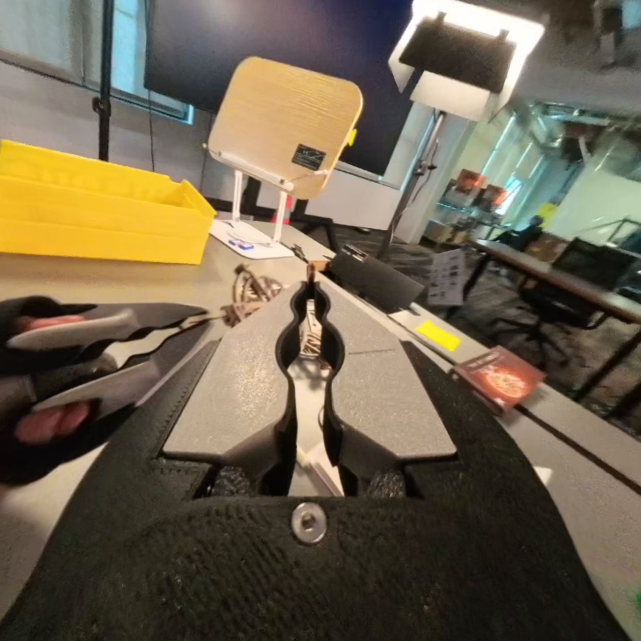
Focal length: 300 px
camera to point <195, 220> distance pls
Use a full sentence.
Point <195, 220> is at a depth of 486 mm.
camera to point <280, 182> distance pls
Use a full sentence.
Point <280, 182> is at a depth of 617 mm.
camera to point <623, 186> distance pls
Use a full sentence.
Point <623, 186> is at a depth of 4808 mm.
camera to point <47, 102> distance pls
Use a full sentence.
Point <47, 102> is at a depth of 1943 mm.
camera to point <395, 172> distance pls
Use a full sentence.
Point <395, 172> is at a depth of 4857 mm.
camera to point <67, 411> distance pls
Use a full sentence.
Point <67, 411> is at a depth of 140 mm.
